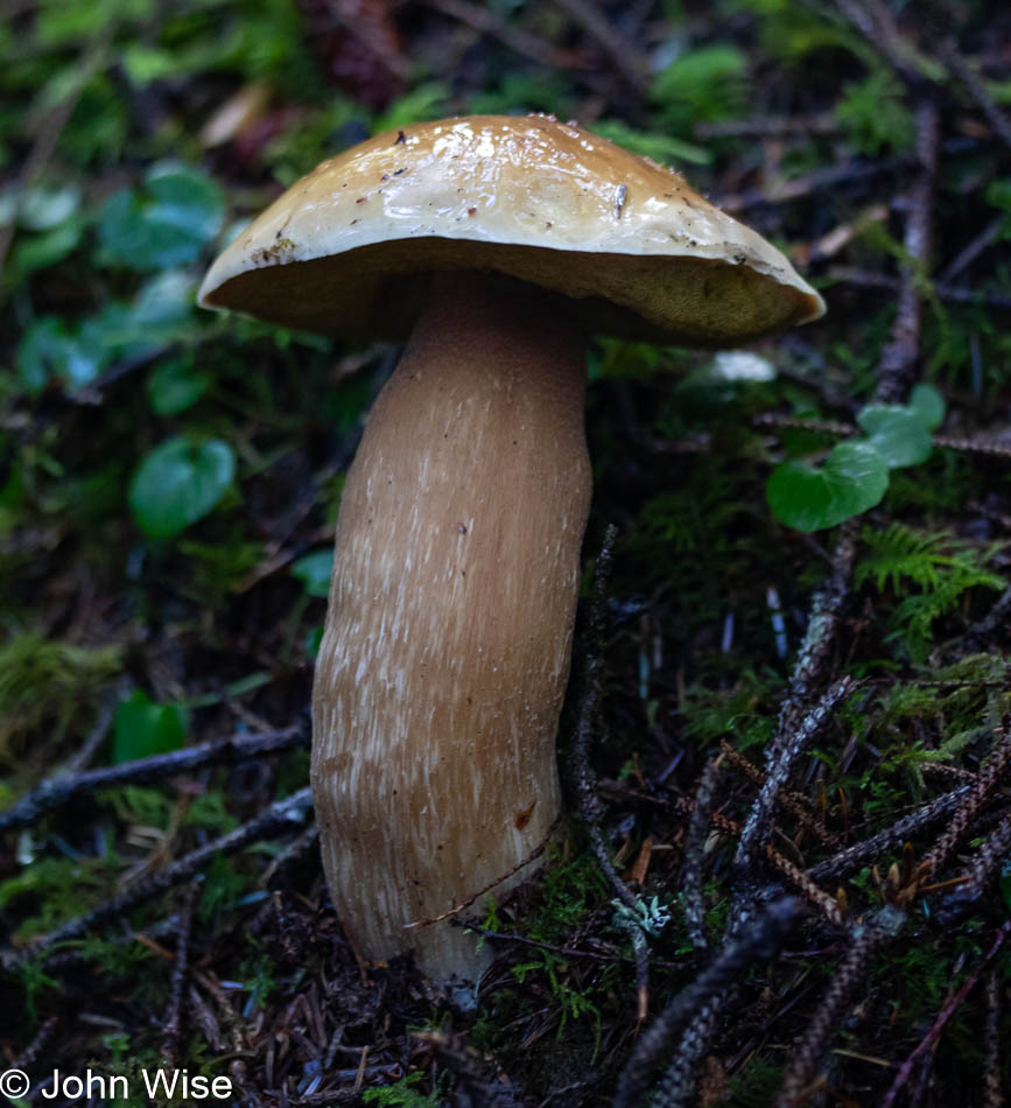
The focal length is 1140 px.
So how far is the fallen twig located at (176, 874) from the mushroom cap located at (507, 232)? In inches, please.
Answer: About 5.7in apart.
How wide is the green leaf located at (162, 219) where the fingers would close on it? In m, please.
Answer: Just about 0.025m.
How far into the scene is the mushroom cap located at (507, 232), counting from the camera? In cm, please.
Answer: About 18.5cm from the camera.
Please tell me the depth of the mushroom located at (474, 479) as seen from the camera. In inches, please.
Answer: Approximately 8.5in.
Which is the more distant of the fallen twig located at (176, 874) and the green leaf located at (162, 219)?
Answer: The green leaf is more distant.
